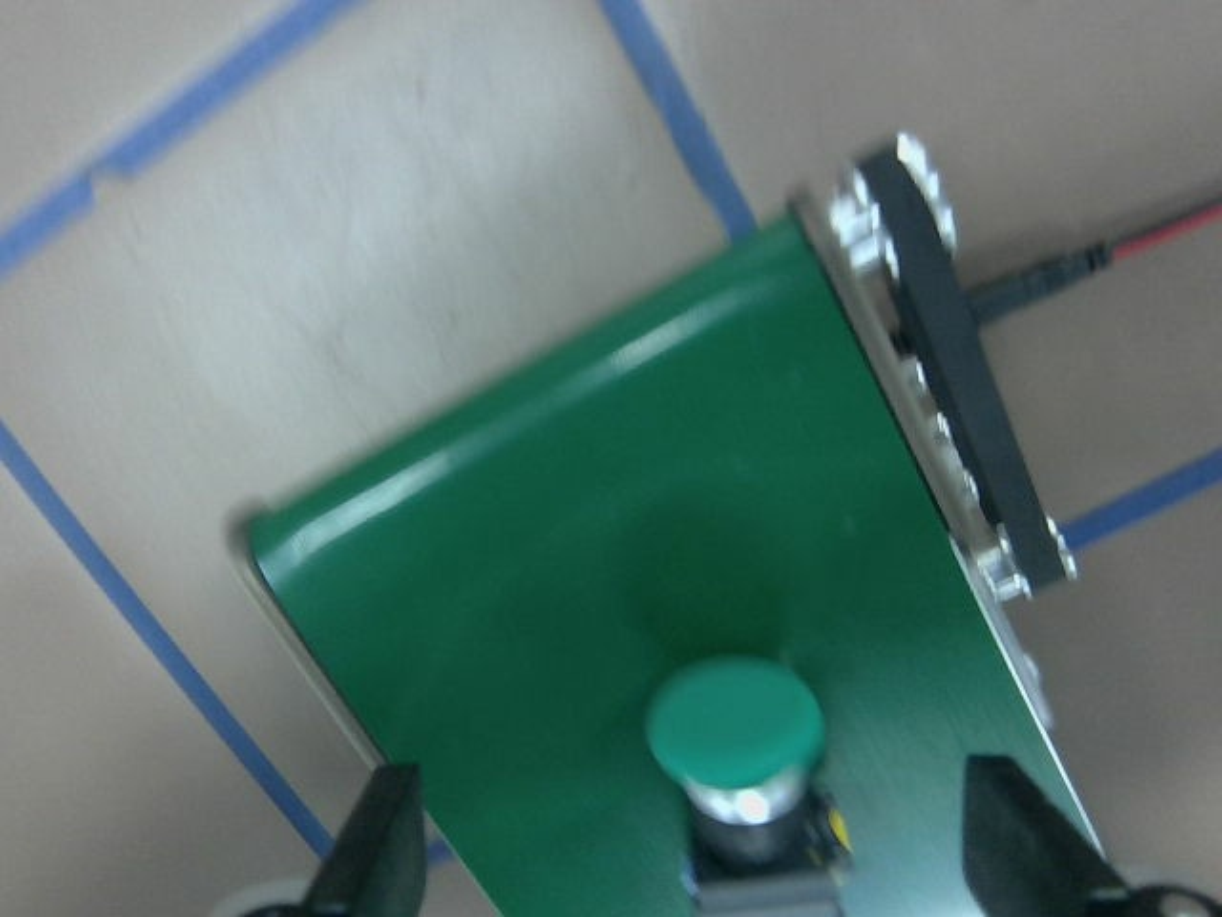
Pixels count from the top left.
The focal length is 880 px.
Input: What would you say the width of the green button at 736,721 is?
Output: 3.0 cm
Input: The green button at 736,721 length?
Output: 4.3 cm
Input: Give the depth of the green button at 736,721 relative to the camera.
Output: 21.3 cm
